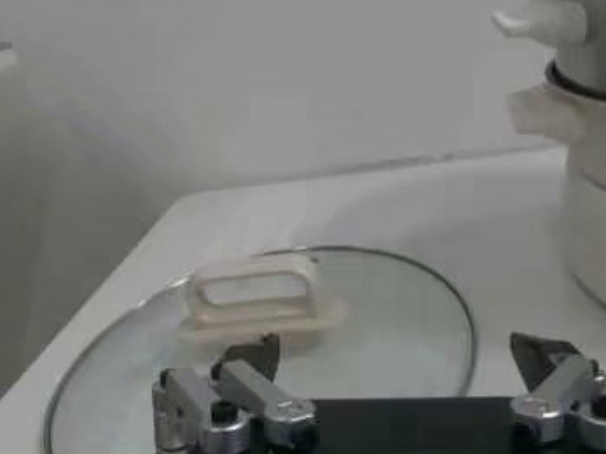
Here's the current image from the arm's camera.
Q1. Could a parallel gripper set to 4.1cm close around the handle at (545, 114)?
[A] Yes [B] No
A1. [A]

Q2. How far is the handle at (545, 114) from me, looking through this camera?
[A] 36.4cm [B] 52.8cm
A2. [A]

